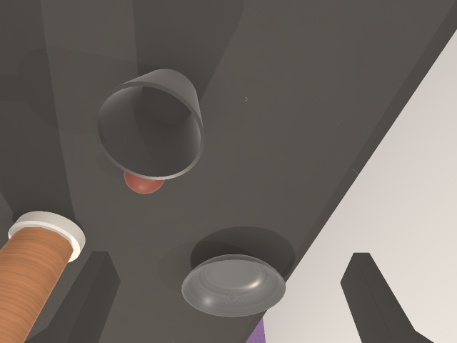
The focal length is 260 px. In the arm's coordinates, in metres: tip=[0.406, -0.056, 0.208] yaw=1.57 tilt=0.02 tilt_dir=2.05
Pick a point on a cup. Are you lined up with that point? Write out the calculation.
Cup: pixel (151, 125)
Where the gripper would land: (227, 100)
Error right in the picture ≈ -0.074 m
Error up in the picture ≈ -0.019 m
Picture right, in the arm's axes = (cos(yaw), sin(yaw)) = (cos(1.57), sin(1.57)) = (0.001, 1.000)
Picture up, in the arm's axes = (-sin(yaw), cos(yaw)) = (-1.000, 0.001)
Move = error right × picture right + error up × picture up = -0.074 × (0.001, 1.000) + (-0.019) × (-1.000, 0.001) = (0.019, -0.074) m
Target = tip + move = (0.406, -0.056) + (0.019, -0.074) = (0.425, -0.130) m
Length of the move = √(0.019² + (-0.074)²) = 0.076 m
Lined up (within 0.02 m)? 0.076 ≥ 0.02, so no
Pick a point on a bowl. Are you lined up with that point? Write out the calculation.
Bowl: pixel (233, 286)
Where the gripper would land: (227, 100)
Error right in the picture ≈ 0.009 m
Error up in the picture ≈ -0.323 m
Picture right, in the arm's axes = (cos(yaw), sin(yaw)) = (cos(1.57), sin(1.57)) = (0.001, 1.000)
Picture up, in the arm's axes = (-sin(yaw), cos(yaw)) = (-1.000, 0.001)
Move = error right × picture right + error up × picture up = 0.009 × (0.001, 1.000) + (-0.323) × (-1.000, 0.001) = (0.323, 0.009) m
Target = tip + move = (0.406, -0.056) + (0.323, 0.009) = (0.729, -0.047) m
Length of the move = √(0.323² + 0.009²) = 0.323 m
Lined up (within 0.02 m)? 0.323 ≥ 0.02, so no
